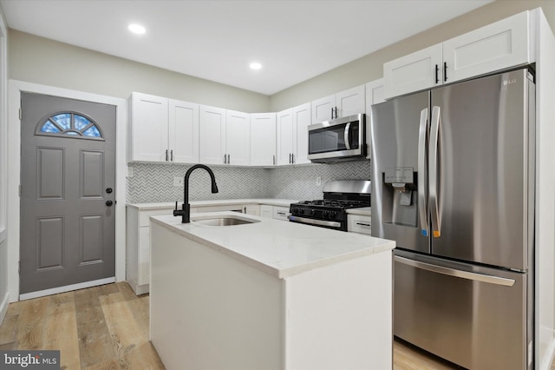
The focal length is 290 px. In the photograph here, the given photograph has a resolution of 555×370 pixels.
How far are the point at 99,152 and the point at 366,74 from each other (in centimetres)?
315

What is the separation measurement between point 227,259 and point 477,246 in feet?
4.82

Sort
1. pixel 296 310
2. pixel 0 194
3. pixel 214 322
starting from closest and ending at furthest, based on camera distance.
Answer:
1. pixel 296 310
2. pixel 214 322
3. pixel 0 194

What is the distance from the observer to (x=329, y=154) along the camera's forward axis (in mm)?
3191

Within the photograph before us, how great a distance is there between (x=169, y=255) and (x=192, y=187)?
2296 mm

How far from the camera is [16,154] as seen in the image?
109 inches

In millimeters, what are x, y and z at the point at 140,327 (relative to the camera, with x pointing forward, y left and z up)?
(2342, 1093, -1142)

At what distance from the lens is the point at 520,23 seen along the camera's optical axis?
1.64 m

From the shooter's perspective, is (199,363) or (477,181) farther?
(477,181)

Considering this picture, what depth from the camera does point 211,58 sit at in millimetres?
3395

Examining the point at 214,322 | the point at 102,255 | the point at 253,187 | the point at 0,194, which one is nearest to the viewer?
the point at 214,322

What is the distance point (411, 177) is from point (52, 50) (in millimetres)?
3620

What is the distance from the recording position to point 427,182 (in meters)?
1.86

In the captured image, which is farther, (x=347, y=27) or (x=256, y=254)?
(x=347, y=27)

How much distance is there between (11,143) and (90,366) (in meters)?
2.21

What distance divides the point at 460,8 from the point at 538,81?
123cm

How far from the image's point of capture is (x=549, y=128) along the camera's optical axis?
1784 mm

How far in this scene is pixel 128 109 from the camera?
132 inches

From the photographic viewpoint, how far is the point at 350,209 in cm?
270

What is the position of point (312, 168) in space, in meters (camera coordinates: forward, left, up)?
(4.03, -0.48, 0.22)

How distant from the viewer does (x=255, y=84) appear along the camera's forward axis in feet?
14.1

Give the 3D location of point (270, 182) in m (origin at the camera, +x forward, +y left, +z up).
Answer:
(4.77, 0.11, 0.04)

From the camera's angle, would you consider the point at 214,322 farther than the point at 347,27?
No
